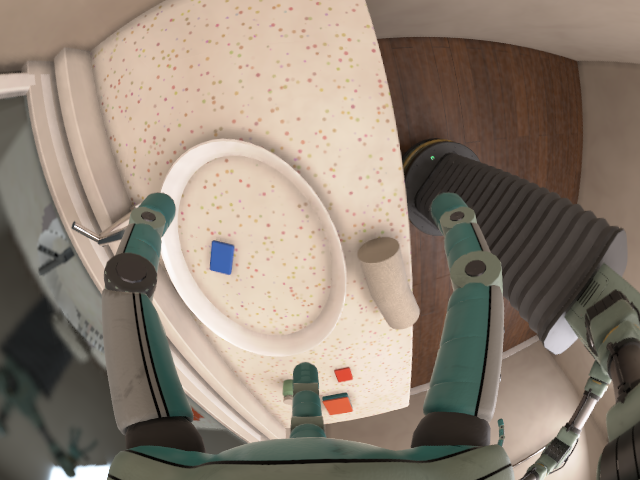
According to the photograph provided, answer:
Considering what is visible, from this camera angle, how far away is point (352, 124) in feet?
1.597

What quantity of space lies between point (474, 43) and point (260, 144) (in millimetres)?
1619

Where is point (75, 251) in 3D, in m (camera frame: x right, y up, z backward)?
(-0.543, -0.026, -0.376)

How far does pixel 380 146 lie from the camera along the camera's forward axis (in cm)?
51.0

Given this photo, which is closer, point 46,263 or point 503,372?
point 46,263

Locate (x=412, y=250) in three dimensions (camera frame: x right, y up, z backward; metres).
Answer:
(0.646, -0.073, -1.689)

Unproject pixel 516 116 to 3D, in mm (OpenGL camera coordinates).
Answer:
(1391, 874, -1262)

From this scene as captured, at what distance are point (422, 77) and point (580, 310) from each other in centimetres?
138.3

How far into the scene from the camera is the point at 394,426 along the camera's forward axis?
87.32 inches

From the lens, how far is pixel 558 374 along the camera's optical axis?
6.058ft

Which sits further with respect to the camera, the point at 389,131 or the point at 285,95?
the point at 389,131

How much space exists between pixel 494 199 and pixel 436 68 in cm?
96.2

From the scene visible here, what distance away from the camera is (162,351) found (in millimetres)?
50

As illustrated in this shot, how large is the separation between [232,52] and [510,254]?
0.883 m

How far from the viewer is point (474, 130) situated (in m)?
1.321

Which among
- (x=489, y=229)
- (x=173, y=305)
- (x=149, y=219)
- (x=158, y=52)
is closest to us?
(x=149, y=219)

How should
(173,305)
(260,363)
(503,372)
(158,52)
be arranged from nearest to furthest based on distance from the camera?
(158,52) < (173,305) < (260,363) < (503,372)

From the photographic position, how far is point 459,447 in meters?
0.031

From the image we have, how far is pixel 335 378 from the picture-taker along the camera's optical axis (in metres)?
0.873

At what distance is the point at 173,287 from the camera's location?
63.9 cm

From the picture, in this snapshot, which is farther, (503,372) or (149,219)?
(503,372)

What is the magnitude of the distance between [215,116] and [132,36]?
13.02 inches

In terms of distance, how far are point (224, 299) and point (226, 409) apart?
1.622ft
